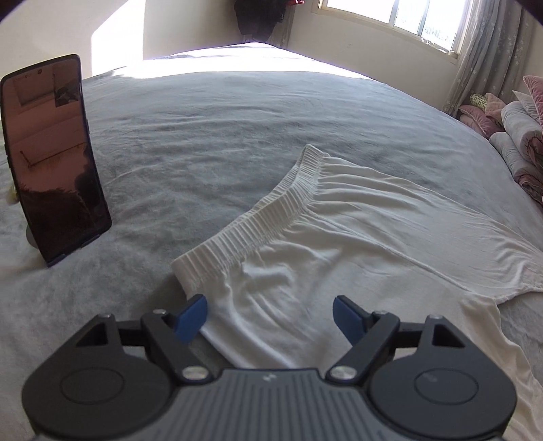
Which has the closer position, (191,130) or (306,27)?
(191,130)

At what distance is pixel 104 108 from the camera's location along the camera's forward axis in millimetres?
365

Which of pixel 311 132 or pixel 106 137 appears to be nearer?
pixel 106 137

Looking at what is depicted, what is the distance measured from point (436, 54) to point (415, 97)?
515 millimetres

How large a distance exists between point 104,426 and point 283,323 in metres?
0.125

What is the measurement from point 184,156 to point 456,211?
1.267 feet

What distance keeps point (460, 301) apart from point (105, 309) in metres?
0.298

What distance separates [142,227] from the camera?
0.194 metres

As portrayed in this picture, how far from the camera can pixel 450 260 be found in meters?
0.230

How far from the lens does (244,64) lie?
0.734 meters

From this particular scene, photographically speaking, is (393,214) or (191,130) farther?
(191,130)

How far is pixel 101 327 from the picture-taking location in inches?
3.02

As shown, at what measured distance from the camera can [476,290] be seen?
0.207 m

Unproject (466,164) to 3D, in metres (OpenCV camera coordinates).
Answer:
(0.507, -0.193, 0.488)

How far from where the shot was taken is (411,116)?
26.41 inches

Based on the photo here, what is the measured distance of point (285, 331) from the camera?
0.148 metres

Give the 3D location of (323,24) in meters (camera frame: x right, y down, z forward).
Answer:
(0.506, -2.013, 1.700)
